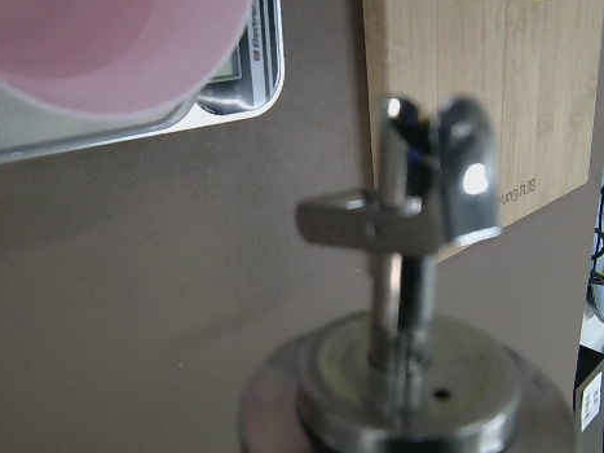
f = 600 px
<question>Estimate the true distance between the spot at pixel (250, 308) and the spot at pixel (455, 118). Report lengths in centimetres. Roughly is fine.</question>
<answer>Approximately 22 centimetres.</answer>
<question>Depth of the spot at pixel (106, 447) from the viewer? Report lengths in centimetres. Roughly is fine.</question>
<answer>Somewhere near 30 centimetres.</answer>
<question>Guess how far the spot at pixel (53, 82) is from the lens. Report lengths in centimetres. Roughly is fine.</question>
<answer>Its depth is about 15 centimetres.</answer>
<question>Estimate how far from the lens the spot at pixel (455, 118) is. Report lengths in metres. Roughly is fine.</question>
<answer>0.13 metres, roughly.</answer>
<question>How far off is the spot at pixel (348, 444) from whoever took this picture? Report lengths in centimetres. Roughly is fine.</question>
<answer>That's 13 centimetres.</answer>
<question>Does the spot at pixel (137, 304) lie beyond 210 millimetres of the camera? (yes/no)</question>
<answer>Yes.</answer>
